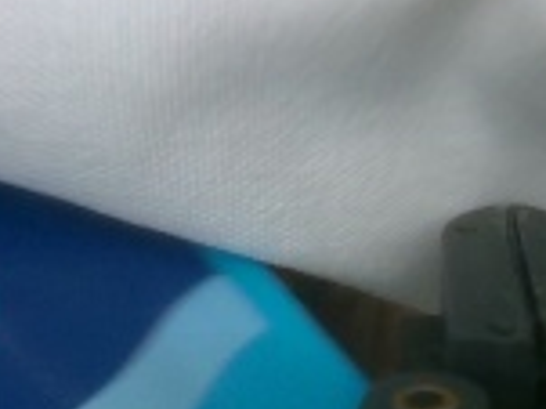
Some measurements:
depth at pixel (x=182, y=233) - 92 mm
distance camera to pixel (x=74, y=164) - 89 mm
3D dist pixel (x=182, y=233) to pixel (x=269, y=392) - 24 mm
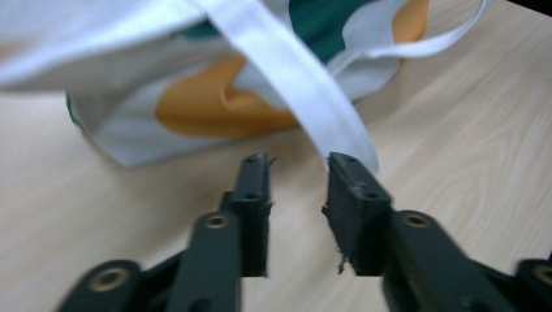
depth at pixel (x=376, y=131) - 250 mm
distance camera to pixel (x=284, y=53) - 129 mm
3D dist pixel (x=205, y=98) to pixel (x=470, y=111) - 257 mm
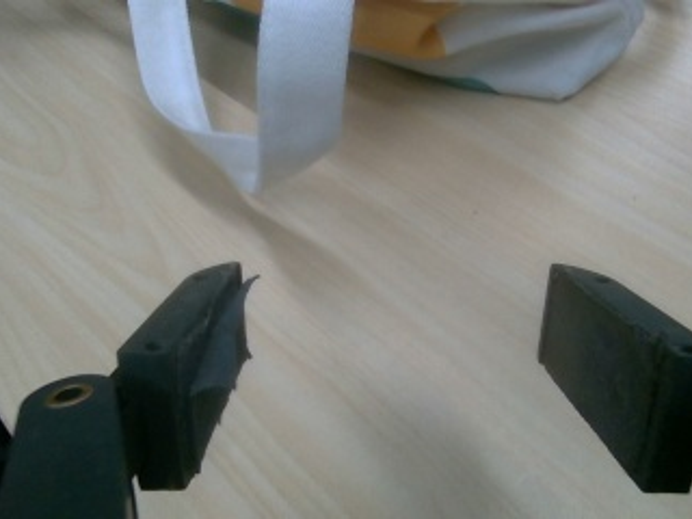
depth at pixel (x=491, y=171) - 190 mm
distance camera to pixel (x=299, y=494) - 123 mm
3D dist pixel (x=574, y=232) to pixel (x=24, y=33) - 295 mm
